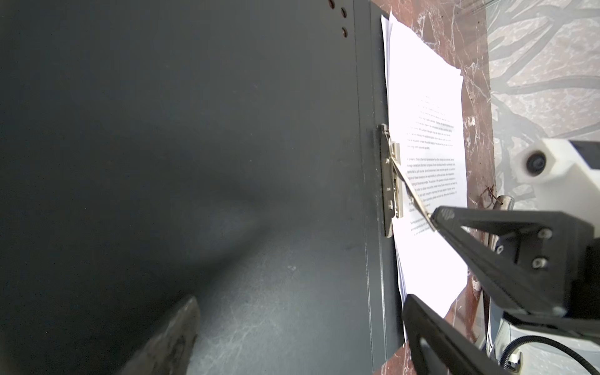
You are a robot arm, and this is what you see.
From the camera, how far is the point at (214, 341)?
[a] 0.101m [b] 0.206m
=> a
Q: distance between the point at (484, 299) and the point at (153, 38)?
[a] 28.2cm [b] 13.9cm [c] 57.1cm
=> c
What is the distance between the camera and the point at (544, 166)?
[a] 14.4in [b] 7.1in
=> b
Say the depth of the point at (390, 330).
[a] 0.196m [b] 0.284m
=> a
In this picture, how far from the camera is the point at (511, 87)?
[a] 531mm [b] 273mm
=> a
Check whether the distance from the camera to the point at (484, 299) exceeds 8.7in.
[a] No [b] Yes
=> b
